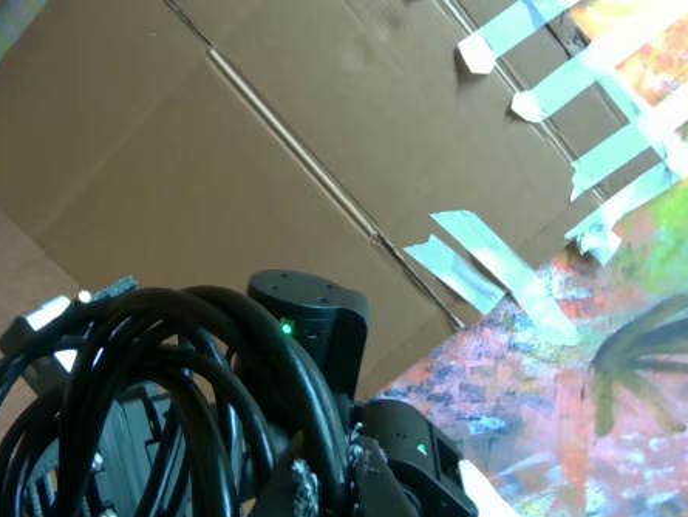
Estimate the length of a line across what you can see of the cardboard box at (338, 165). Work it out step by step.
Physical size ≈ 89.6 cm
Endpoints: (22, 37), (553, 252)
Size in the image = sqrt((553 - 22)^2 + (252 - 37)^2) = 573 px
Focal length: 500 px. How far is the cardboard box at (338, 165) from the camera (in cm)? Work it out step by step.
Distance from the camera = focal length * physical size / size in the image = 500 * 89.6 / 573 = 78.2 cm
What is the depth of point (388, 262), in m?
0.83
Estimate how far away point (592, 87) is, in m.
0.74
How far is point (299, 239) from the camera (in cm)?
82.5
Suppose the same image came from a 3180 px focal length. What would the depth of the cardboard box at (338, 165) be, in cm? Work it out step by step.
Distance from the camera = focal length * physical size / size in the image = 3180 * 89.6 / 573 = 497.3 cm
